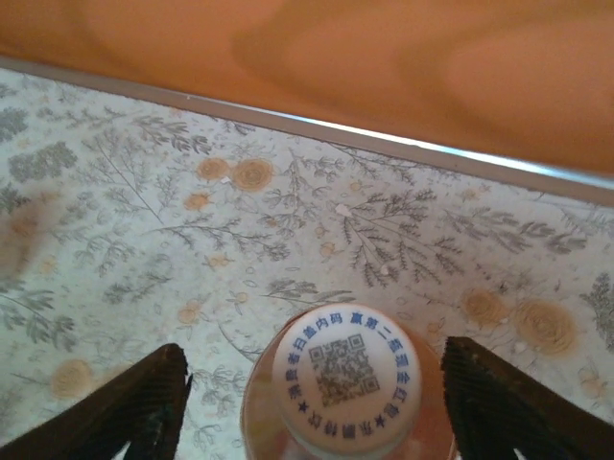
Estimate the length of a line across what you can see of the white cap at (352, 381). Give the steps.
Actual span ≈ 2.8 cm
Opposite edges: (272, 381), (420, 381)
Span in the image = 420 - 272 = 148 px
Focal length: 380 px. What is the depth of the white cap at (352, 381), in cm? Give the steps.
Depth = focal length · actual span / span in the image = 380 · 2.8 / 148 = 7.2 cm
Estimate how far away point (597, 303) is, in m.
0.258
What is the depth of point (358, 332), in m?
0.075
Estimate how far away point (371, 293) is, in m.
0.274
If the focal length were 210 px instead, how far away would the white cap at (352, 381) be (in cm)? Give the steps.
Depth = focal length · actual span / span in the image = 210 · 2.8 / 148 = 4.0 cm
